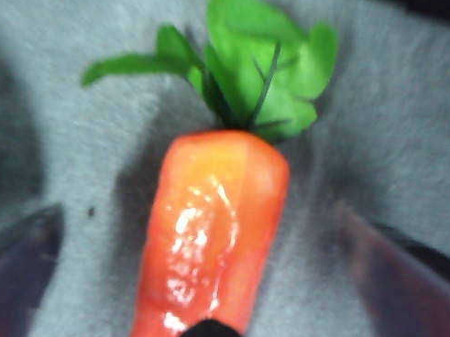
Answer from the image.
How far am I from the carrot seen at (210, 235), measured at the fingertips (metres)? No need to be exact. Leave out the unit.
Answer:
0.02
